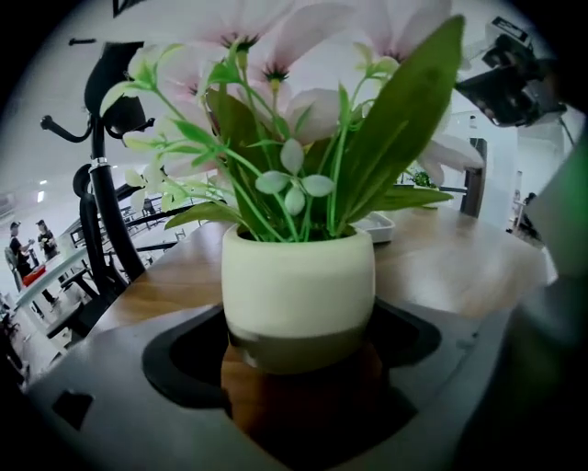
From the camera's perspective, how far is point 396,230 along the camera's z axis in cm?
24.9

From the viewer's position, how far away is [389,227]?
0.214 metres

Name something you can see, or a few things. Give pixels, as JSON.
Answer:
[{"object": "cream pot", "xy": [299, 286]}]

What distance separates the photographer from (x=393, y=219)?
308 mm
